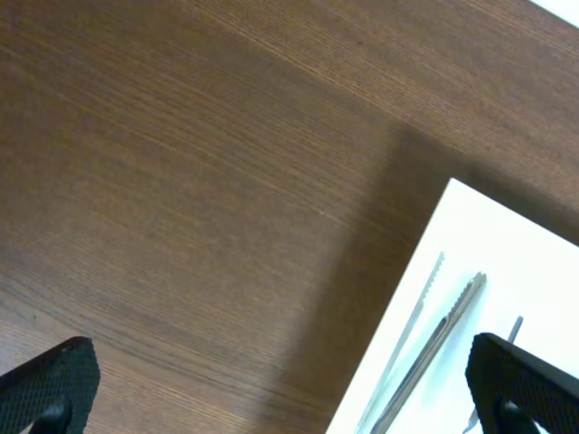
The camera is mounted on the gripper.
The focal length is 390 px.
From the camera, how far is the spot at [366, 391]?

11.1in

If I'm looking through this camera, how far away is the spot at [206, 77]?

12.4in

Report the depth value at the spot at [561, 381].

2.7in

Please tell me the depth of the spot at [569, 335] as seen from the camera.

12.8in

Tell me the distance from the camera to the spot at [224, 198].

12.5in

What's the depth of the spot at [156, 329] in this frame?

12.3in

